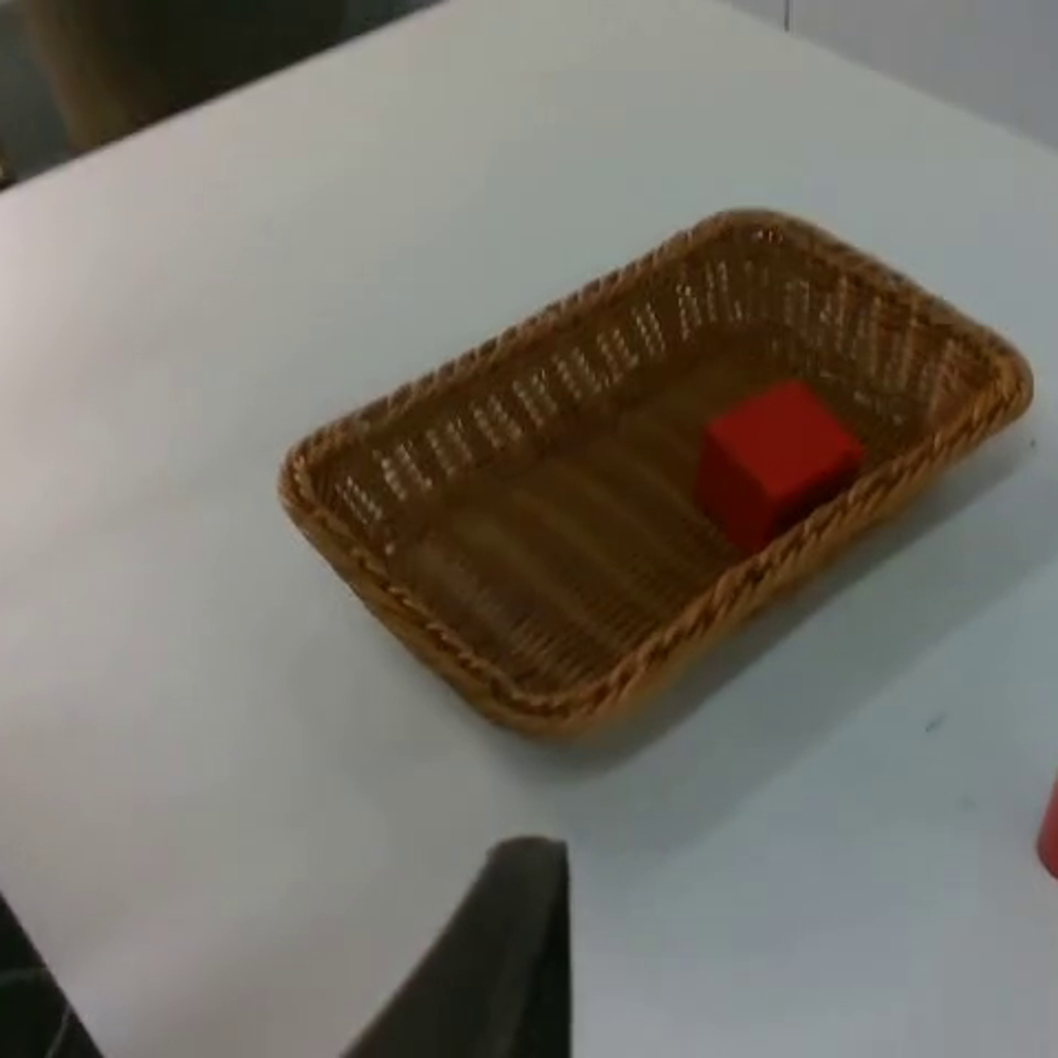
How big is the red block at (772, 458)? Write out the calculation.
Physical size ≈ 6.9 cm
Opposite edges: (704, 508), (831, 416)
Size in the image = sqrt((831 - 704)^2 + (508 - 416)^2) = 157 px
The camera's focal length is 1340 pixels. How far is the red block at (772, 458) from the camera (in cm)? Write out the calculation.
Distance = focal length * physical size / size in the image = 1340 * 6.9 / 157 = 58.9 cm
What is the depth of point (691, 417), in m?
0.66
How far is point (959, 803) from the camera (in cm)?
51.6
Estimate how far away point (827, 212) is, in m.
0.79
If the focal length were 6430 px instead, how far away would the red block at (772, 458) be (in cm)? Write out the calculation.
Distance = focal length * physical size / size in the image = 6430 * 6.9 / 157 = 282.6 cm
